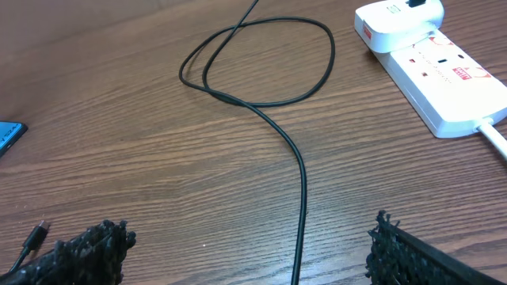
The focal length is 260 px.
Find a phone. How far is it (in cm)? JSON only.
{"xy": [13, 130], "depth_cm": 37.8}
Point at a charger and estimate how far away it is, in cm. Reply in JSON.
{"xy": [455, 93], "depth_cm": 21.4}
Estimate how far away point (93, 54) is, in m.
0.500
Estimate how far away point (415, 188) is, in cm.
20.0
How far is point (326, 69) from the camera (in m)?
0.304
